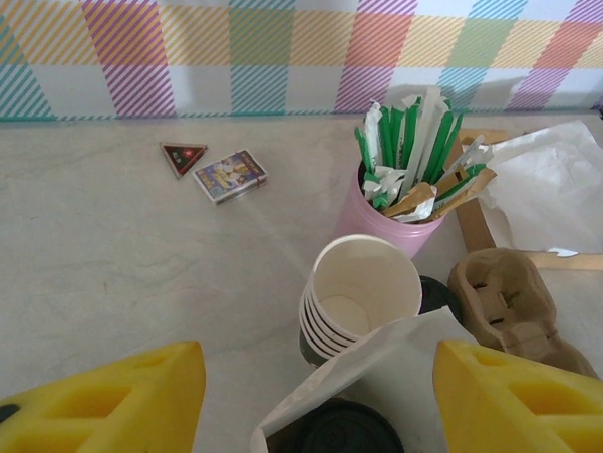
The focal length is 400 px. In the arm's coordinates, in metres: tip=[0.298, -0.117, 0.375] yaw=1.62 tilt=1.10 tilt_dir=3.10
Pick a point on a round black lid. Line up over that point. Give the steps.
Round black lid: at (340, 435)
Where the gripper would land: below the picture
Offset right in the picture: about 0.054 m
Offset up in the picture: about 0.011 m
Picture right, in the arm's axes = (cos(yaw), sin(yaw)) = (cos(1.62), sin(1.62)) = (-0.049, 0.999)
Picture up, in the arm's axes = (-sin(yaw), cos(yaw)) = (-0.999, -0.049)
Move = offset right * picture right + offset up * picture up = 0.054 * (-0.049, 0.999) + 0.011 * (-0.999, -0.049) = (-0.014, 0.053) m
Target = tip + move = (0.298, -0.117) + (-0.014, 0.053) = (0.284, -0.064) m
Distance to move = sqrt((-0.014)^2 + 0.053^2) = 0.055 m
Lined up before moving (within 0.02 m)? 0.055 >= 0.02, so no
